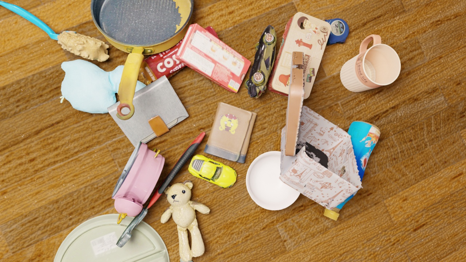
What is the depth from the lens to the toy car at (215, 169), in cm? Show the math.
Opposite edges: (190, 162), (236, 180)
Real size across the view ≈ 10.4 cm
Size in the image = √((236 - 190)² + (180 - 162)²) = 49 px
Focal length ≈ 330 px
Distance from the camera = focal length × real size / size in the image = 330 × 10.4 / 49 = 70.0 cm
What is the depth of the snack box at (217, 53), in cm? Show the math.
Opposite edges: (183, 39), (243, 78)
Real size across the view ≈ 14.6 cm
Size in the image = √((243 - 183)² + (78 - 39)²) = 72 px
Distance from the camera = focal length × real size / size in the image = 330 × 14.6 / 72 = 66.9 cm
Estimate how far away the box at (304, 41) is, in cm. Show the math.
Opposite edges: (312, 16), (286, 96)
Real size across the view ≈ 18.0 cm
Size in the image = √((312 - 286)² + (96 - 16)²) = 84 px
Distance from the camera = focal length × real size / size in the image = 330 × 18.0 / 84 = 70.7 cm
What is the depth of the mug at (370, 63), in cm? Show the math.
Opposite edges: (391, 47), (350, 91)
Real size across the view ≈ 13.0 cm
Size in the image = √((391 - 350)² + (91 - 47)²) = 60 px
Distance from the camera = focal length × real size / size in the image = 330 × 13.0 / 60 = 71.5 cm
